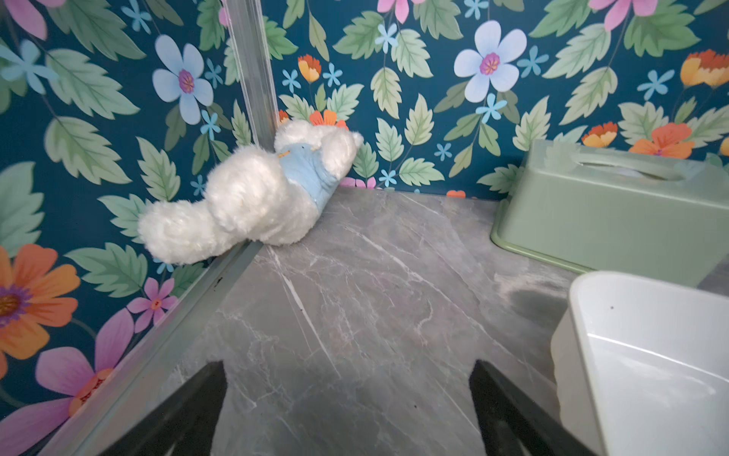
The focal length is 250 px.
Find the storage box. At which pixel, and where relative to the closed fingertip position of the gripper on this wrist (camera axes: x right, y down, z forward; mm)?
(651, 356), offset (258, 51, 123)

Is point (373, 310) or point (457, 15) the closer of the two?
point (373, 310)

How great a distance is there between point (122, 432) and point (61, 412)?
0.273 feet

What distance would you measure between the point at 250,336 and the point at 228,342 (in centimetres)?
1.9

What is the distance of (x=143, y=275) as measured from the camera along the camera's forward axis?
0.276m

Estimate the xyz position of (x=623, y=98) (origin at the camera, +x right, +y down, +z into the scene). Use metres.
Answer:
(0.350, -0.159, 0.328)

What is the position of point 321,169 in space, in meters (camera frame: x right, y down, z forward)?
(-0.039, -0.069, 0.313)

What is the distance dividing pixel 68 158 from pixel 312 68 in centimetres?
30.0

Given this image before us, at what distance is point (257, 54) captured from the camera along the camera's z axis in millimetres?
380

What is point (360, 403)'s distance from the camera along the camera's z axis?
199 mm

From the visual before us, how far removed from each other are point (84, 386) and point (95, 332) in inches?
1.86

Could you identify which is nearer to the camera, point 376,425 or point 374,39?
point 376,425

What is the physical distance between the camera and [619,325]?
0.720ft

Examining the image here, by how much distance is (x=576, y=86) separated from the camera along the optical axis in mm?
332

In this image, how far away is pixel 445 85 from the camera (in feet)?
1.174

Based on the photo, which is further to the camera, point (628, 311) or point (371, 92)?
point (371, 92)

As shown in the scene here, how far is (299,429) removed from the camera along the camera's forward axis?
0.187 m

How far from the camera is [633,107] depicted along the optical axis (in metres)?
0.330
